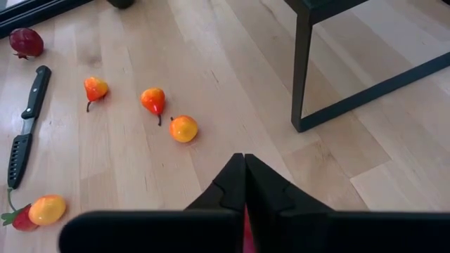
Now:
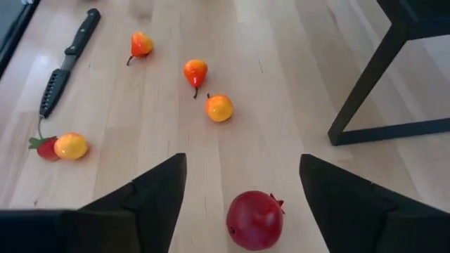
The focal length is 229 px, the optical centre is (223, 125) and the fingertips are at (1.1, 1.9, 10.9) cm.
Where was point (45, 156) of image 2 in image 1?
[23, 228]
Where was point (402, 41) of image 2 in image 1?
[309, 27]
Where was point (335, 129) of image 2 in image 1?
[294, 117]
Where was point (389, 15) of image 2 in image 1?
[294, 8]
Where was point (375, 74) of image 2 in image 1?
[303, 61]
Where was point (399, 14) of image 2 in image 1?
[299, 5]
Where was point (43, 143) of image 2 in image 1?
[17, 215]
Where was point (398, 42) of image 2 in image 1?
[306, 29]
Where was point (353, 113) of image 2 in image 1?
[302, 100]
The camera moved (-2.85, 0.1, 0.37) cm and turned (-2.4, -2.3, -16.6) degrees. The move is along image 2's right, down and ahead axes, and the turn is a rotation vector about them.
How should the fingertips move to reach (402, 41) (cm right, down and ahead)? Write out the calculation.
Same point in image 1: (309, 27)
Lens distortion: small
With the camera's turn undone = (309, 27) rotated by (2.4, 2.3, 16.6) degrees = (348, 45)
Shift in x = 348 - 402 = -54 px
Pixels from centre = 348 - 223 = 125 px
Depth = (focal length * move right - pixels from centre * move ahead) / shift = (229 * (-2.85) - 125 * 0.37) / (-54) = (-652.65 - 46.25) / (-54) = -698.9 / (-54) = 12.9 cm
Right of the camera = (x - centre x) * depth / focal length = (402 - 223) * 12.9 / 229 = 10.1 cm
Down from the camera = (y - centre y) * depth / focal length = (41 - 125) * 12.9 / 229 = -4.7 cm
Offset = (right, down, depth) - fingertips = (10.1, -4.7, 12.9) - (1.1, 1.9, 10.9) = (9.0, -6.6, 2.0) cm
Between the fingers? no
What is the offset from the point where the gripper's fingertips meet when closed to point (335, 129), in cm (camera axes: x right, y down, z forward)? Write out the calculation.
Same point in image 1: (294, 117)
Lens distortion: small
With the camera's turn undone = (294, 117) rotated by (2.4, 2.3, 16.6) degrees = (305, 130)
Shift in x = 305 - 335 = -30 px
Pixels from centre = 305 - 223 = 82 px
Depth = (focal length * move right - pixels from centre * move ahead) / shift = (229 * (-2.85) - 82 * 0.37) / (-30) = (-652.65 - 30.34) / (-30) = -682.99 / (-30) = 22.8 cm
Right of the camera = (x - centre x) * depth / focal length = (335 - 223) * 22.8 / 229 = 11.2 cm
Down from the camera = (y - centre y) * depth / focal length = (129 - 125) * 22.8 / 229 = 0.4 cm
Offset = (right, down, depth) - fingertips = (11.2, 0.4, 22.8) - (1.1, 1.9, 10.9) = (10.1, -1.5, 11.9) cm
Between the fingers? no
